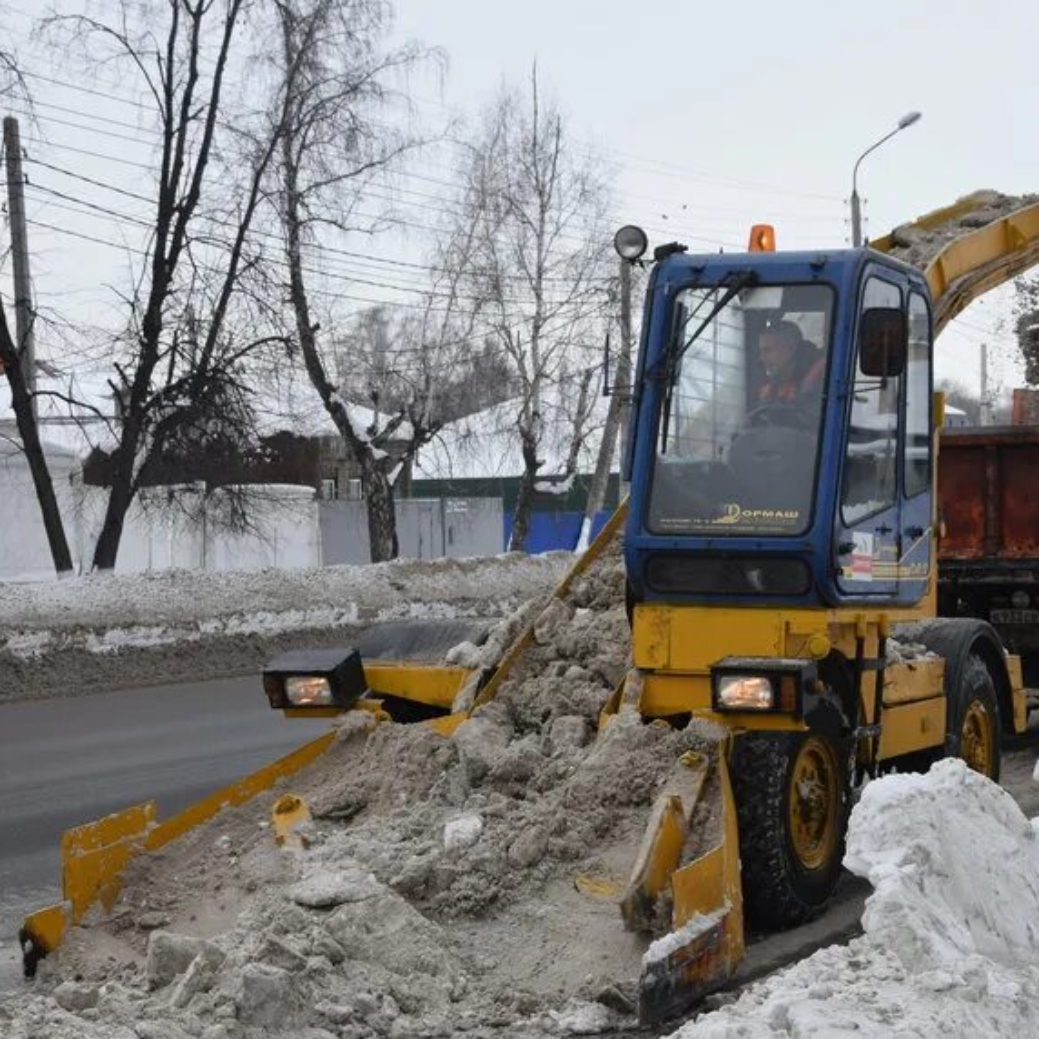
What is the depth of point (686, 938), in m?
6.414
